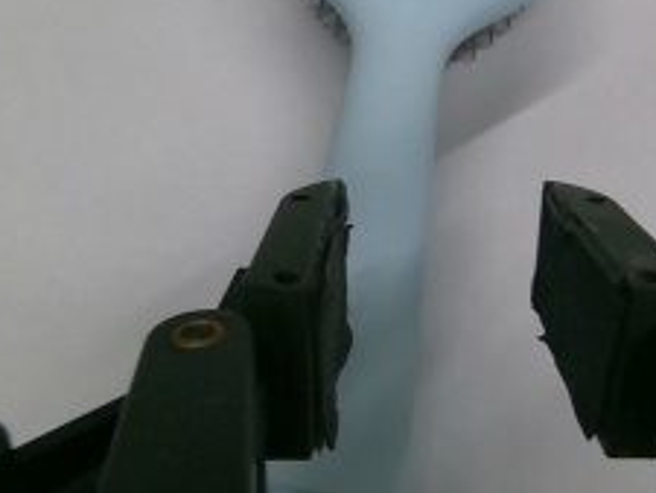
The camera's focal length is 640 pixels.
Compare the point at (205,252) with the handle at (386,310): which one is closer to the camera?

the handle at (386,310)

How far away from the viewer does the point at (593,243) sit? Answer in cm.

8.3 centimetres

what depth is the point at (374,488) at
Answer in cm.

10.8 centimetres

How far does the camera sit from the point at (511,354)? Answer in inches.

5.6 inches

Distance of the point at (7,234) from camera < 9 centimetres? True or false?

false

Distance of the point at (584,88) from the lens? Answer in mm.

165 millimetres

